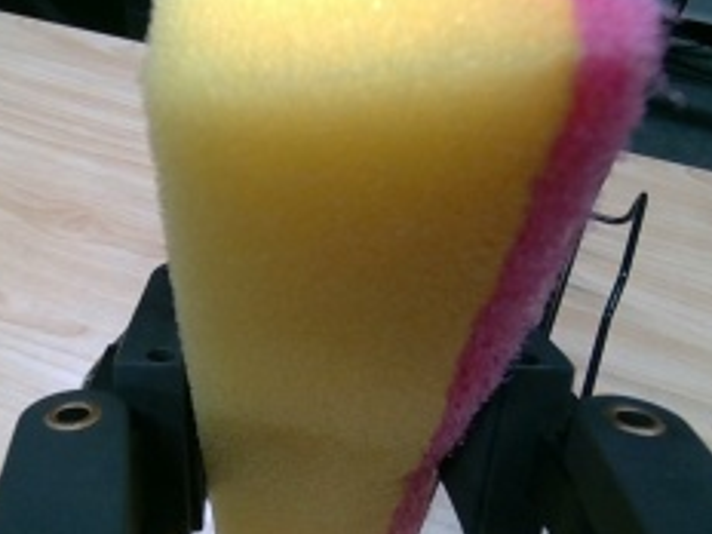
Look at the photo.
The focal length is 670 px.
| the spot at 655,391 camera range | 11.3in |
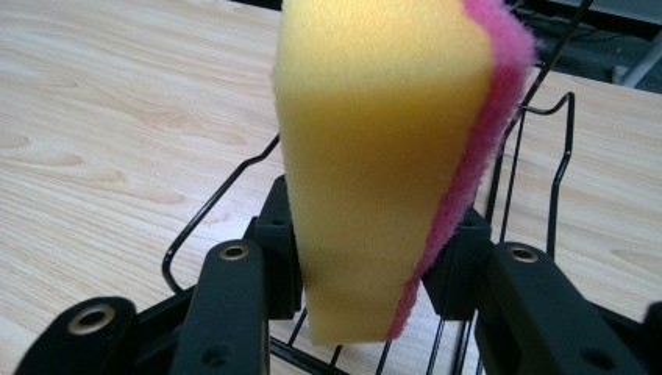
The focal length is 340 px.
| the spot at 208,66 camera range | 11.8in |
